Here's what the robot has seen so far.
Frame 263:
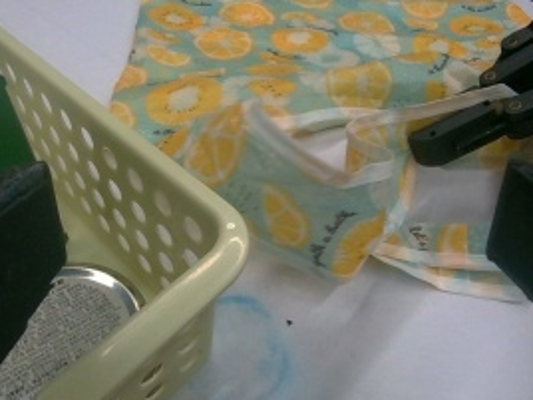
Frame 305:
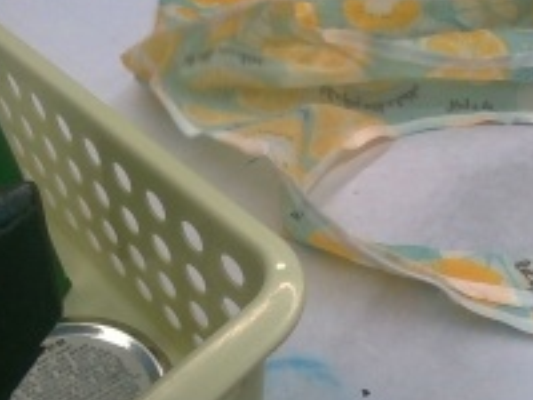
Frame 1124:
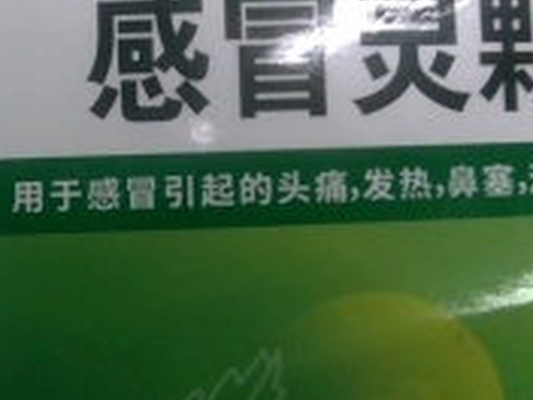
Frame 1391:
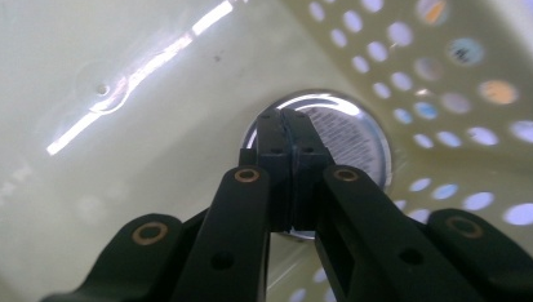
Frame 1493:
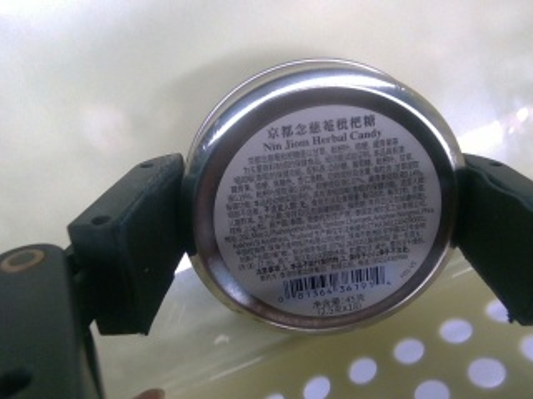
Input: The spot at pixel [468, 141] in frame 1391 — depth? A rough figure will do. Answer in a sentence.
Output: Its depth is about 4 in.
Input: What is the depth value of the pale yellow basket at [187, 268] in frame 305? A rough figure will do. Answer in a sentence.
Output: It's roughly 6 in from the lens.
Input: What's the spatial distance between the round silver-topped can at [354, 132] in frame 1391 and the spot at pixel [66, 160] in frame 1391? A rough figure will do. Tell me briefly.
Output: Approximately 5 in.
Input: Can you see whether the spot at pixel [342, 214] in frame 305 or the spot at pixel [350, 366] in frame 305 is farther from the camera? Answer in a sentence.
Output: The spot at pixel [342, 214] in frame 305 is further away.
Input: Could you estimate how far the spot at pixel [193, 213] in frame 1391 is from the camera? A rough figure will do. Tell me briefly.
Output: Looks like 6 in.
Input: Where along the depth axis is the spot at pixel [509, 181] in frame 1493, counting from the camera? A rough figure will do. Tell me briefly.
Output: 3 in from the camera.
